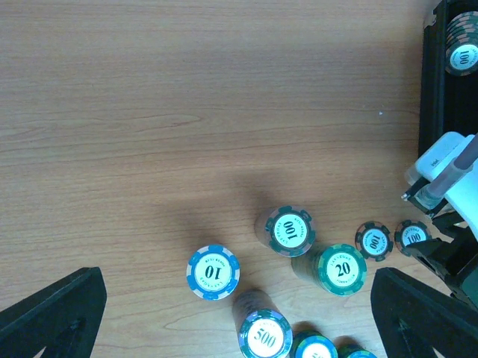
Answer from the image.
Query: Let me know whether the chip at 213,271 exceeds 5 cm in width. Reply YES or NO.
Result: NO
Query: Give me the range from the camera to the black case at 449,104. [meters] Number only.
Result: 0.320
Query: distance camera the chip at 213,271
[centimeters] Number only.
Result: 21.7
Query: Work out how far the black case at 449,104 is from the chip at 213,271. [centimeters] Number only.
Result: 31.4
